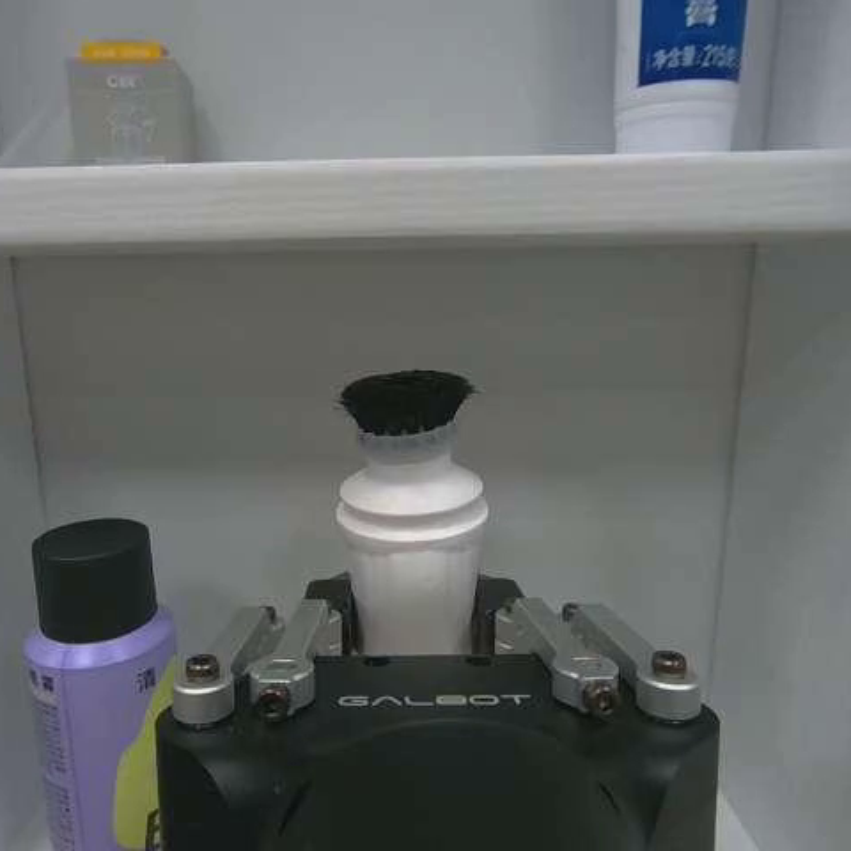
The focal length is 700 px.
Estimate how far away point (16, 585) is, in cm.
24.5
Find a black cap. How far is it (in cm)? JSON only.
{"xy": [94, 582], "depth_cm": 20.2}
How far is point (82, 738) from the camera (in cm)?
20.8
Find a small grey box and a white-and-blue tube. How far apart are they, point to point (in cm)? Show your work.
Small grey box: pixel (126, 109), depth ≈ 20.3 cm
White-and-blue tube: pixel (679, 73), depth ≈ 18.8 cm
Difference across the image ≈ 15.6 cm
Depth difference = 20.3 − 18.8 = 1.5 cm
Total distance = √(difference across the image² + depth difference²) = √(15.6² + 1.5²) = 15.7 cm
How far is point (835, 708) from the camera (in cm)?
19.2
